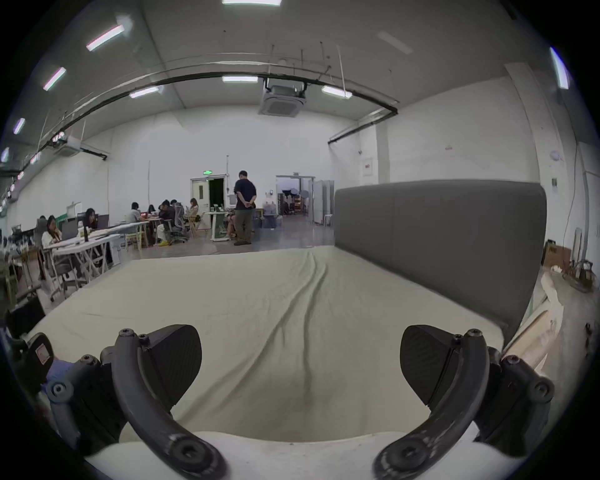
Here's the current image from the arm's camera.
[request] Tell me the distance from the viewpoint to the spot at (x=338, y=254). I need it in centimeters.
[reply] It's about 132.7 cm away.
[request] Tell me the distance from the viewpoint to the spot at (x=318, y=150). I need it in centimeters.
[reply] It's about 734.5 cm away.
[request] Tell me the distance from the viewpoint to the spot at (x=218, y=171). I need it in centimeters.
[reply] It's about 621.5 cm away.
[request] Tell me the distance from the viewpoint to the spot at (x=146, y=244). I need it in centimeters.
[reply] It's about 374.1 cm away.
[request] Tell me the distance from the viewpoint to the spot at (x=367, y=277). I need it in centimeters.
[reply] It's about 88.5 cm away.
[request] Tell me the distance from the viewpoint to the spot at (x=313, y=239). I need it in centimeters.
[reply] It's about 458.5 cm away.
